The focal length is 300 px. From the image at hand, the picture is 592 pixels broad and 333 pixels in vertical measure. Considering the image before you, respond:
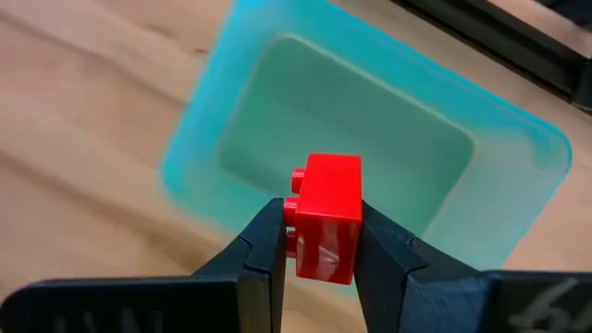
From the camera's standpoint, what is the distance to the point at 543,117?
210mm

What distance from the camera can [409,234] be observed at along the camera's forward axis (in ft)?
0.257

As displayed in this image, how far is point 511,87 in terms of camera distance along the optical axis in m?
0.208

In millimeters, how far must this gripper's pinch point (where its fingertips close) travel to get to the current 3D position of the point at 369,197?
122

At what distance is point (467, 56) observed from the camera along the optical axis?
20.6cm

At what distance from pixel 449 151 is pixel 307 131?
0.335 ft

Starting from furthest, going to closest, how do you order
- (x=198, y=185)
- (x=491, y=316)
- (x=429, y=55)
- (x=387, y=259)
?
1. (x=198, y=185)
2. (x=429, y=55)
3. (x=387, y=259)
4. (x=491, y=316)

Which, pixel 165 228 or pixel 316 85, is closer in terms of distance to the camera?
pixel 316 85

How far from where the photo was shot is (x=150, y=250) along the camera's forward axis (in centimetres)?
23.7

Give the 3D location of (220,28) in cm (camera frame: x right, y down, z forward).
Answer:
(-5.1, -9.5, 21.0)

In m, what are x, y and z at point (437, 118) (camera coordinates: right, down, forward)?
(0.101, -0.032, 0.210)

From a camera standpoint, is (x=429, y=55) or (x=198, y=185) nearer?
(x=429, y=55)

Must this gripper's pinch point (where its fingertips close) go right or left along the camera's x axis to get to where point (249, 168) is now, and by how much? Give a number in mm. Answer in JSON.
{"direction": "left", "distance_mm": 43}

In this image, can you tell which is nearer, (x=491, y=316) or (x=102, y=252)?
(x=491, y=316)

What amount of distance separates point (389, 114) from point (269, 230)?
0.162 m

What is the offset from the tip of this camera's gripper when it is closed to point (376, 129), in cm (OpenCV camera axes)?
(4.9, -4.3, 10.6)

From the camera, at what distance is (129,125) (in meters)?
0.223

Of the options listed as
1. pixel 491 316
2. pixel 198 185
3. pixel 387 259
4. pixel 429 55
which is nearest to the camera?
pixel 491 316

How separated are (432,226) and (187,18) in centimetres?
23.2

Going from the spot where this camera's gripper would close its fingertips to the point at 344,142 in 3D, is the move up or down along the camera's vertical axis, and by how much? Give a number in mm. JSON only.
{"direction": "up", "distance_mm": 34}

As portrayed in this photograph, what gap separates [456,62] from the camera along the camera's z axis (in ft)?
0.678

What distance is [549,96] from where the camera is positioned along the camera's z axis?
20.8 cm

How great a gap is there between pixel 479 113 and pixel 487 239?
9.3cm

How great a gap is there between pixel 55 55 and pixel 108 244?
5.80 inches

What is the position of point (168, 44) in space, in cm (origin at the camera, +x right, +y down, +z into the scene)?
(-8.9, -8.5, 21.3)

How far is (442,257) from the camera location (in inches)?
2.65

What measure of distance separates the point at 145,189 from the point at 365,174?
6.57 inches
